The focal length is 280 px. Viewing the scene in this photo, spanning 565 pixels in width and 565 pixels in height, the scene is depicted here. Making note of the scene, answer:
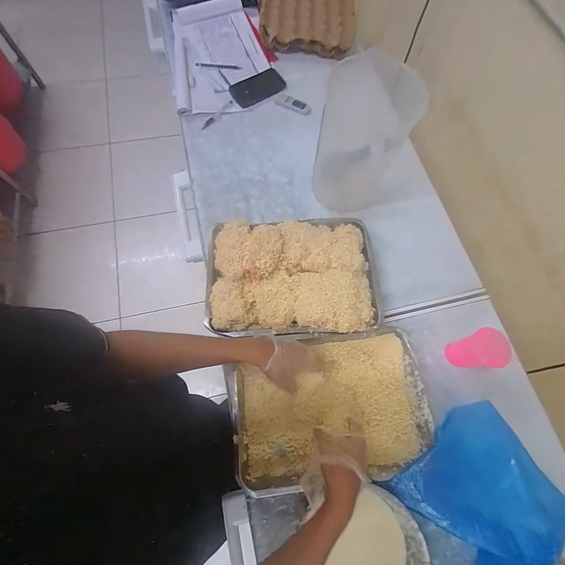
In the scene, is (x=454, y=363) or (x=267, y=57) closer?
(x=454, y=363)

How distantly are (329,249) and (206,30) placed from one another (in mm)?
961

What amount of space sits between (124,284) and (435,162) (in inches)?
69.53

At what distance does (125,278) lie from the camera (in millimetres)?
1726

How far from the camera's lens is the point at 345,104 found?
664 millimetres

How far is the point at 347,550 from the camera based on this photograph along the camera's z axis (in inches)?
18.85

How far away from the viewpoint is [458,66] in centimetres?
105.3

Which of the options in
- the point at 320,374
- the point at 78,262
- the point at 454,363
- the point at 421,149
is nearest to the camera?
the point at 320,374

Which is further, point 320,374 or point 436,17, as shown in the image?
point 436,17

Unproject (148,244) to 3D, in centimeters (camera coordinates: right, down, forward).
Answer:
(-83.7, -23.3, 176.2)

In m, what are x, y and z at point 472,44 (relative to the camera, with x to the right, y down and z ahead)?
(0.630, -0.787, 0.984)

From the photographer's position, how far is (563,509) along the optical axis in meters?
0.50

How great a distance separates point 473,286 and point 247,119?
0.80 meters

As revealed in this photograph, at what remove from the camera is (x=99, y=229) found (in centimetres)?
175.8

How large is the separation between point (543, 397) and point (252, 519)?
87.1 cm

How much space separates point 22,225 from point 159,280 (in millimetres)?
862

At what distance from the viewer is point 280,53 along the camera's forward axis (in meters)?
1.00

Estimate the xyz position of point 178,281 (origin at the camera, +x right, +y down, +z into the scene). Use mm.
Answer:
(-616, -2, 1653)

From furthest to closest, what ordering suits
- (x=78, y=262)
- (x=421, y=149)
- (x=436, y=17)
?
(x=78, y=262)
(x=421, y=149)
(x=436, y=17)

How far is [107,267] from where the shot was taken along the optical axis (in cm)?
185.2

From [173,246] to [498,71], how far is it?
64.53 inches

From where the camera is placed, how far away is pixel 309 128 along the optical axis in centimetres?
85.5

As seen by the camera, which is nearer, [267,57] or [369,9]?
[267,57]
